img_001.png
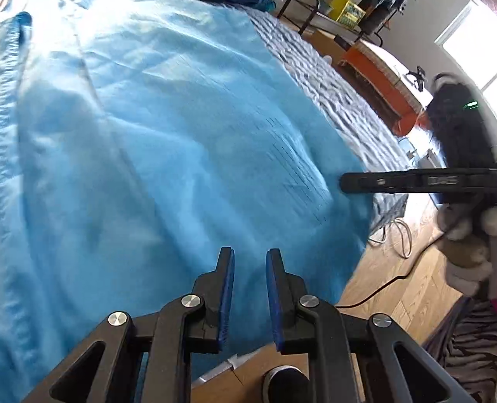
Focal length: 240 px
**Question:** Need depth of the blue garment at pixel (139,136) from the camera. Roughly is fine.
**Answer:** The blue garment at pixel (139,136) appears at a camera distance of 0.17 meters.

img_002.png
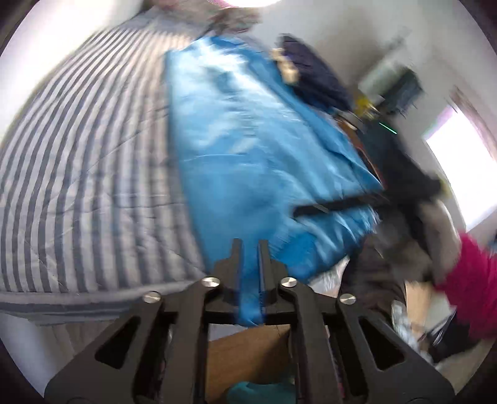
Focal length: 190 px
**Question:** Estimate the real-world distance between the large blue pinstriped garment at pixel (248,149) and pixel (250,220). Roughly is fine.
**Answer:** The 3D distance between the large blue pinstriped garment at pixel (248,149) and pixel (250,220) comes to 0.13 meters.

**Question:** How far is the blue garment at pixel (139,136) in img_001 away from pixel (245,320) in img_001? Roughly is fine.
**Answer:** Measured point to point, the blue garment at pixel (139,136) in img_001 and pixel (245,320) in img_001 are 0.15 meters apart.

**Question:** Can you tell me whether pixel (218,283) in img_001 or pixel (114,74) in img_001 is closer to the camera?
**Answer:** Comparing pixel (218,283) in img_001 and pixel (114,74) in img_001, the smaller distance from the camera belongs to pixel (218,283) in img_001.

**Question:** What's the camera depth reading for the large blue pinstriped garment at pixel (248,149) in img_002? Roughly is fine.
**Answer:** The large blue pinstriped garment at pixel (248,149) in img_002 is at a depth of 0.32 meters.

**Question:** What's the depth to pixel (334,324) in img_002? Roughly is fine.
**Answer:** The z-distance from the camera to pixel (334,324) in img_002 is 0.06 meters.

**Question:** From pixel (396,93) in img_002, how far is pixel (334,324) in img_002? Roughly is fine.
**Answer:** The 3D distance between pixel (396,93) in img_002 and pixel (334,324) in img_002 comes to 3.01 meters.

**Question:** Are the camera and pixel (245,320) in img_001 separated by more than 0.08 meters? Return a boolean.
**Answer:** true

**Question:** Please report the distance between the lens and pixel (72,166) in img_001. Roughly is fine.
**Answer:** The photo places pixel (72,166) in img_001 at a depth of 0.14 meters.

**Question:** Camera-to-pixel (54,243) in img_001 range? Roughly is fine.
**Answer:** Pixel (54,243) in img_001 lies at roughly 0.11 meters from the camera.

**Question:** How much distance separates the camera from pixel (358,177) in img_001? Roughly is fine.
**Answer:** In camera coordinates, pixel (358,177) in img_001 has a depth of 0.21 meters.

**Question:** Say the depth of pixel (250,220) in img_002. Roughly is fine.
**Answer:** Pixel (250,220) in img_002 lies at roughly 0.25 meters from the camera.

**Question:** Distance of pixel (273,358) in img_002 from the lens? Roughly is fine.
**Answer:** From the look of it, pixel (273,358) in img_002 is 0.45 meters from the camera.

